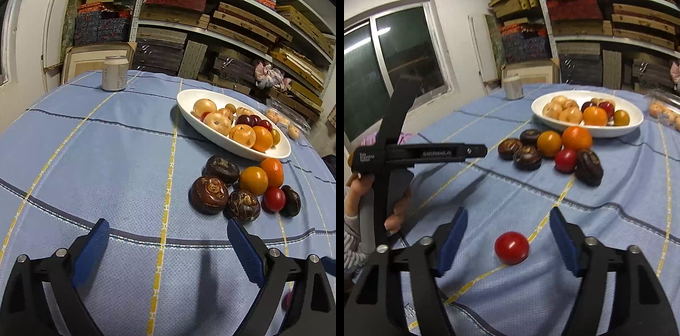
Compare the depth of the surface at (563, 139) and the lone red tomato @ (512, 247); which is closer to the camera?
The lone red tomato @ (512, 247), by the look of it.
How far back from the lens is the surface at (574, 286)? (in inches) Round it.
Its depth is about 4 inches.
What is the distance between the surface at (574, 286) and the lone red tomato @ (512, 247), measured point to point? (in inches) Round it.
Straight line: 3 inches.
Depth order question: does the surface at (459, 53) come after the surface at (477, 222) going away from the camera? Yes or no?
Yes
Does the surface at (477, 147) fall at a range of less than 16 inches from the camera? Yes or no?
Yes
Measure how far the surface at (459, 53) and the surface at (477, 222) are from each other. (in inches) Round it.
Around 63 inches.
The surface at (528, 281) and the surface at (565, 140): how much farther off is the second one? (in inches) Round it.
Depth difference is 4 inches.
